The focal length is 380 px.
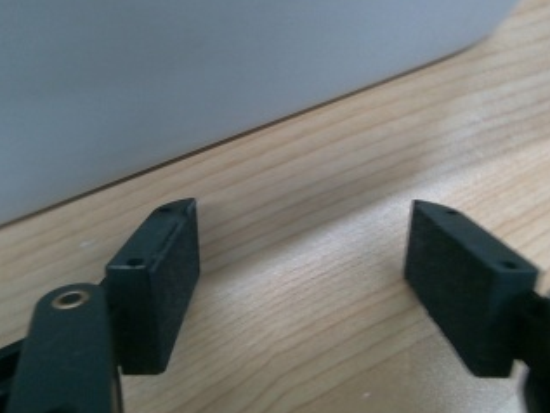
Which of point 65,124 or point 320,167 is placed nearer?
point 65,124

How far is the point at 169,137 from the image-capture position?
0.108 metres

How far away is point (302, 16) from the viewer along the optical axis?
0.089 metres

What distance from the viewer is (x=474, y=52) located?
14.7 cm

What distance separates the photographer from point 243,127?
0.396 feet

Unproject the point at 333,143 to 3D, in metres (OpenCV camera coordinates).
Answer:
(0.020, -0.021, 0.127)

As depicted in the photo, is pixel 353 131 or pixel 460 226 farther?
pixel 353 131

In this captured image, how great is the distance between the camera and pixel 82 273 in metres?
0.105

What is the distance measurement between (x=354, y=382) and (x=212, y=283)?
45 millimetres

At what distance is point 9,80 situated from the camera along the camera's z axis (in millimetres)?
69

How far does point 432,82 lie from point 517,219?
0.057 m

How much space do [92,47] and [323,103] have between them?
0.268ft

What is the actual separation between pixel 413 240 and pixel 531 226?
52mm

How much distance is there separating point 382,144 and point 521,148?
0.047 metres

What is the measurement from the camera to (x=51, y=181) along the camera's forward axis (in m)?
0.101

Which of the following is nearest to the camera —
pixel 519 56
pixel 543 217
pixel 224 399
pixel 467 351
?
pixel 467 351

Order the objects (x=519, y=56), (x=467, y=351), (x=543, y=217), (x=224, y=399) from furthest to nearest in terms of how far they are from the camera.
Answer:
(x=519, y=56)
(x=543, y=217)
(x=224, y=399)
(x=467, y=351)

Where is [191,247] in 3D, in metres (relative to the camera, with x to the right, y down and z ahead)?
(-0.019, 0.009, 0.087)

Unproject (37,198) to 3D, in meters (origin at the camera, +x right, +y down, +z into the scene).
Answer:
(-0.067, -0.002, 0.104)

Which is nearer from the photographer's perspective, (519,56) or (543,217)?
(543,217)

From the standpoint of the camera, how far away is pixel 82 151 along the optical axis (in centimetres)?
9.6

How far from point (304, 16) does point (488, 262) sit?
67 mm

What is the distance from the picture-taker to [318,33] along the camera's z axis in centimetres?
9.7
